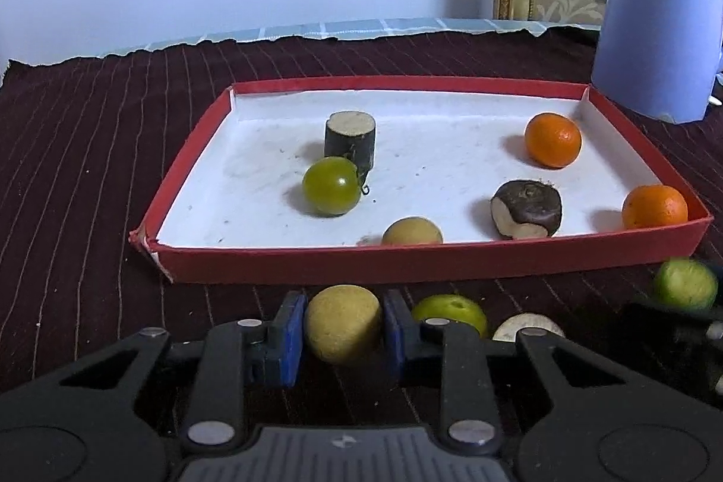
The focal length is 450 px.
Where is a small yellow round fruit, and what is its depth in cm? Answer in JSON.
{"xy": [414, 230], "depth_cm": 21.1}
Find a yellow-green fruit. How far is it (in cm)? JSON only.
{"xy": [341, 324], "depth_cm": 13.1}
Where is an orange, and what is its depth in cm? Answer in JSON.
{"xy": [553, 139], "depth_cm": 27.9}
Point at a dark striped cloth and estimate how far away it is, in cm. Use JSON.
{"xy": [8, 273], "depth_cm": 22.1}
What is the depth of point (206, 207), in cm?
26.7
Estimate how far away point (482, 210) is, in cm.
25.9
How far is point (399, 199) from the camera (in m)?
0.271
